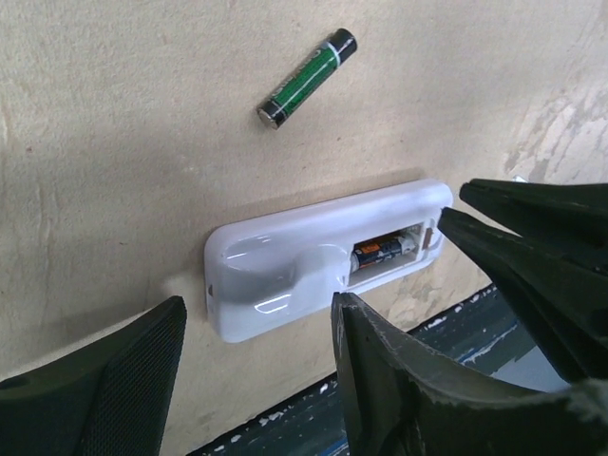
What distance is the white remote control near (285, 271) from the camera at (centimetres)? Roughly is fine. Answer in a sentence. Answer None if you can't see it.
Answer: From the viewpoint of this photo, the white remote control near (285, 271) is 15 cm away.
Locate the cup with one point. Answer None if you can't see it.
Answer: None
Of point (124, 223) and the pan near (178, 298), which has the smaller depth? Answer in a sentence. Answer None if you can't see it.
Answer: None
Estimate the true distance between point (287, 201) and point (524, 31). I need it in centimetres. Roughly is fine. Answer in a sentence.
Answer: The distance from point (287, 201) to point (524, 31) is 17 cm.
